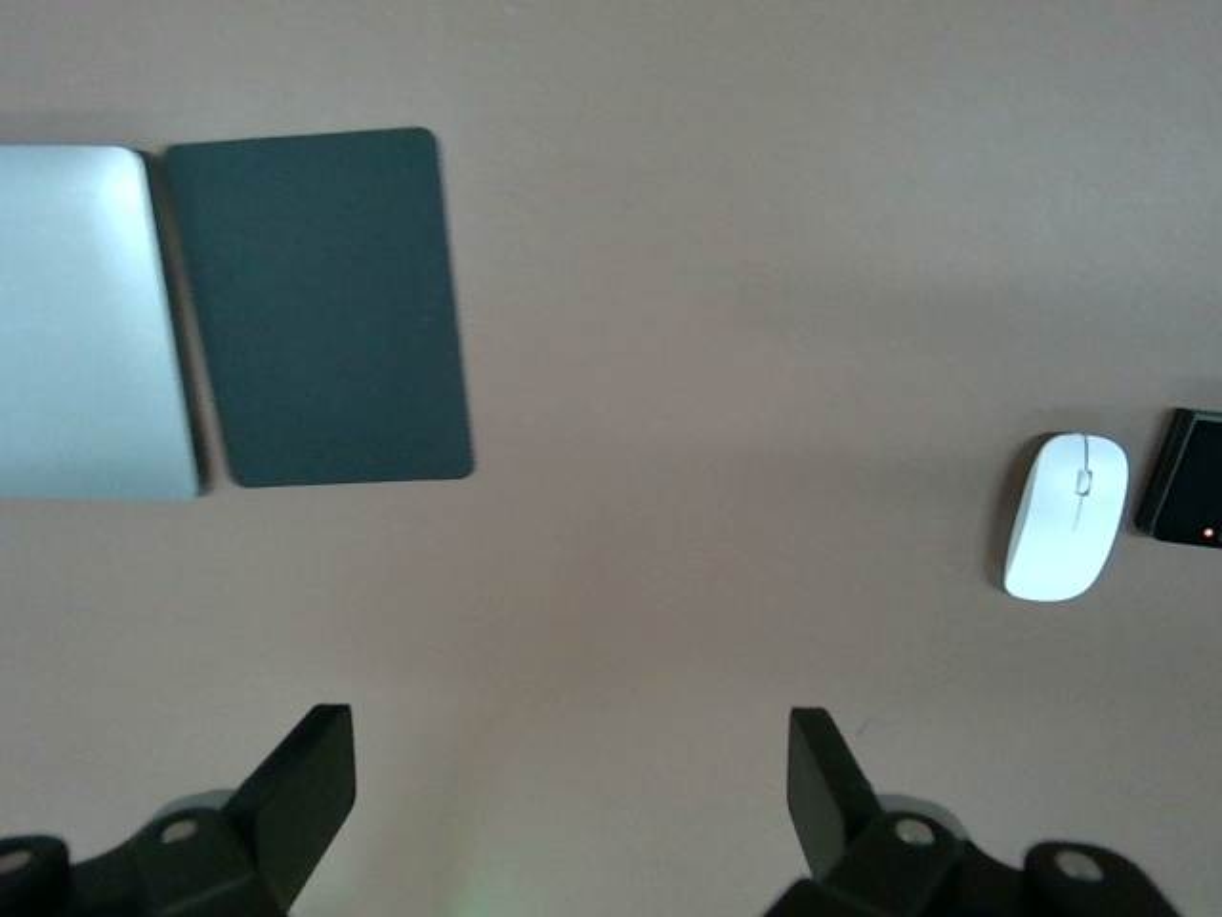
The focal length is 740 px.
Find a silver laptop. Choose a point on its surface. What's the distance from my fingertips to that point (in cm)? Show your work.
Where the fingertips would meet: at (570, 746), depth: about 16.4 cm
Silver laptop: at (96, 425), depth: about 46.4 cm
Ahead = object depth - fingertip depth = 46.4 - 16.4 = 30.0 cm
Right of the fingertips: about -31.9 cm
Down from the fingertips: about -8.9 cm
Total distance = sqrt(ahead^2 + right^2 + down^2) = sqrt(30.0^2 + (-31.9)^2 + (-8.9)^2) = 44.7 cm
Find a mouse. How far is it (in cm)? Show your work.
Position in the image: (1066, 524)
Edges: (1047, 601), (1088, 436)
Apparent span = sqrt((1088 - 1047)^2 + (601 - 436)^2) = 170 px
Actual span: about 11.0 cm
Distance = focal length * actual span / apparent span = 740 * 11.0 / 170 = 47.9 cm
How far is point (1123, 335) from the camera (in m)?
0.44
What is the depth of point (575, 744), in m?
0.54
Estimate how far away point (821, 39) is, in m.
0.40
